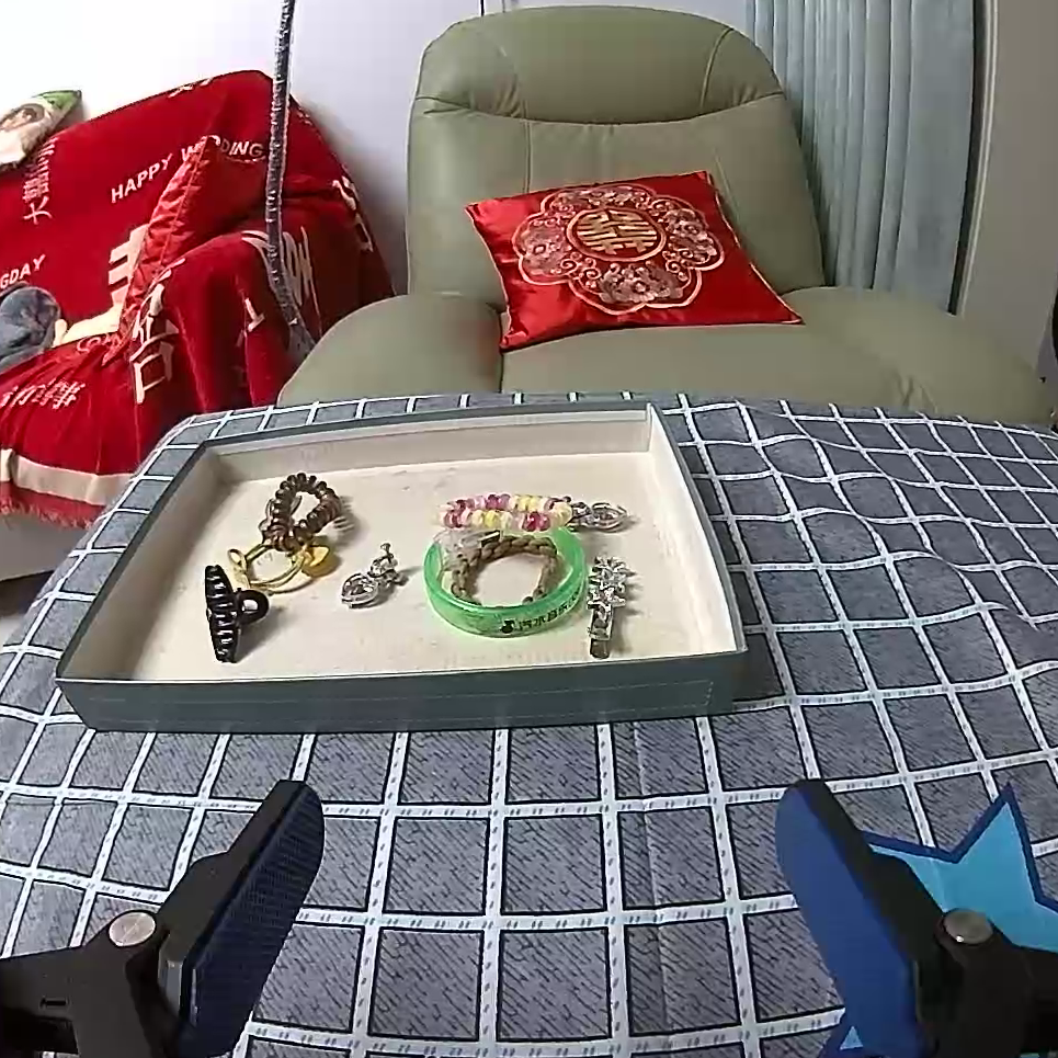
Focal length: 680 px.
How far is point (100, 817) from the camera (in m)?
0.226
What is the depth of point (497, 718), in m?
0.255
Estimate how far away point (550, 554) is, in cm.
32.7
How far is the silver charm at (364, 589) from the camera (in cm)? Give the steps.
Real size ≈ 3.2 cm
Endpoints: (347, 606), (396, 560)
Size in the image = √((396 − 347)² + (606 − 560)²) = 67 px
Distance = focal length × real size / size in the image = 680 × 3.2 / 67 = 32.5 cm
